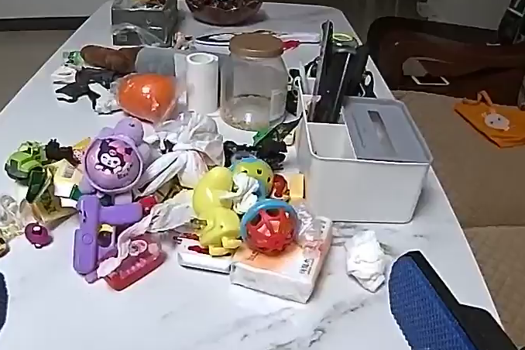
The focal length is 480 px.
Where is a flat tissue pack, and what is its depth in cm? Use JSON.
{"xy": [283, 265], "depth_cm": 50.4}
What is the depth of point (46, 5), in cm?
343.1
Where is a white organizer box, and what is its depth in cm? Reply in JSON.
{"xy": [365, 176], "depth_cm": 57.6}
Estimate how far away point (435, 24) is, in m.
1.96
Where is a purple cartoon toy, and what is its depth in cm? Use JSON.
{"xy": [109, 173], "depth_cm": 56.8}
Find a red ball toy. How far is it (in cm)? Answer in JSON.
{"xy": [269, 227], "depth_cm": 50.2}
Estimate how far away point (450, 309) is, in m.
0.09
